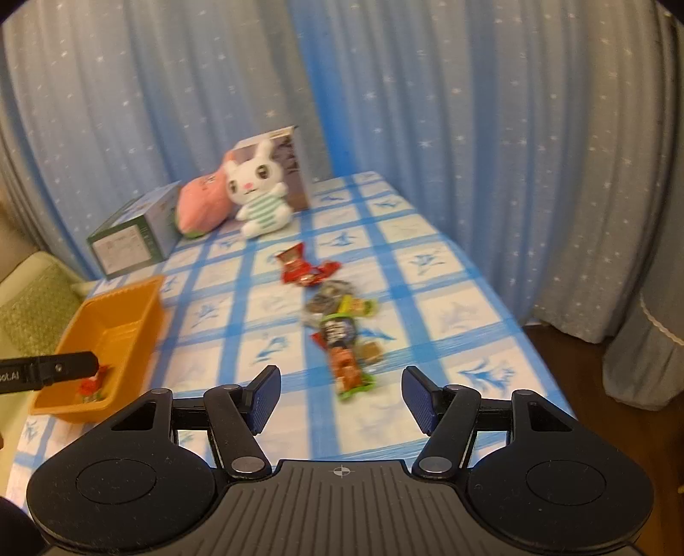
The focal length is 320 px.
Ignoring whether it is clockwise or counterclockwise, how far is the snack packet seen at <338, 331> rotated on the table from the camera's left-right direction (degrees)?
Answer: 77
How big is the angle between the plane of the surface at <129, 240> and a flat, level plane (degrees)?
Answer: 87
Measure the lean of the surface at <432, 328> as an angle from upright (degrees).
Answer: 90
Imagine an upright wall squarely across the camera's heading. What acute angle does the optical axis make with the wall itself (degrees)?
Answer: 54
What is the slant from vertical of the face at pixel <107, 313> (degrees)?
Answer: 15
